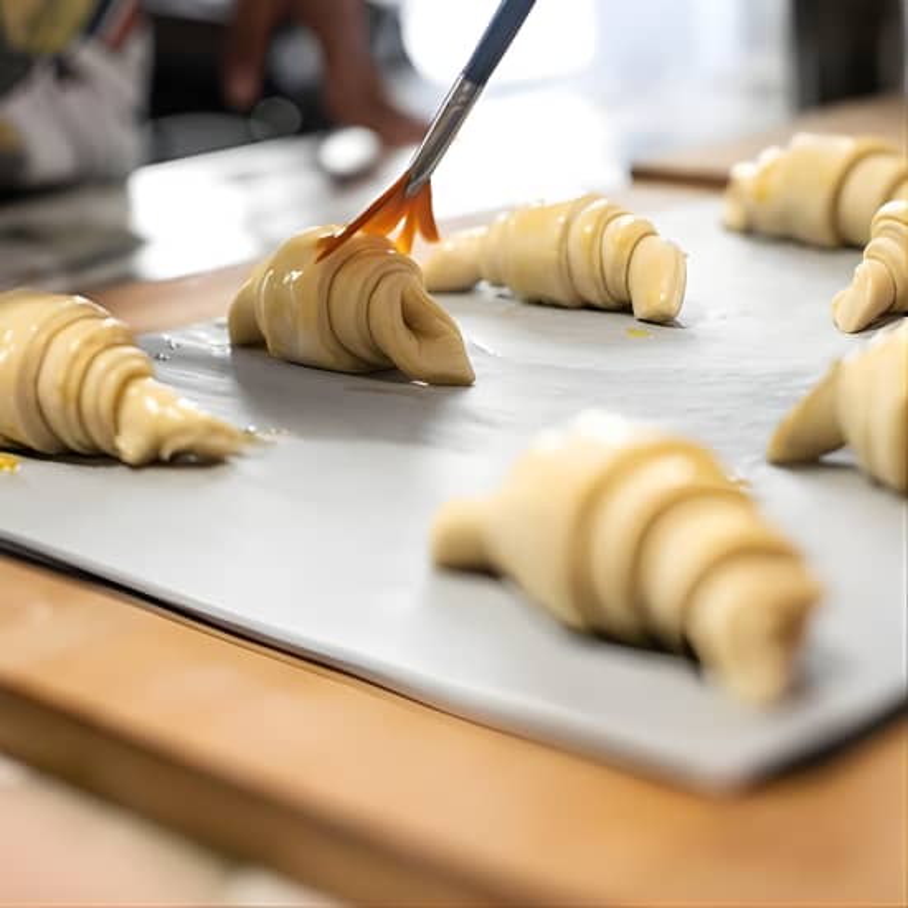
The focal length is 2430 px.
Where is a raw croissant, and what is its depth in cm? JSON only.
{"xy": [643, 548], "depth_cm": 68.0}
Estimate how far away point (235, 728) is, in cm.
69.2
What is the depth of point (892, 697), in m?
0.66
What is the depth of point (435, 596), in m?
0.75
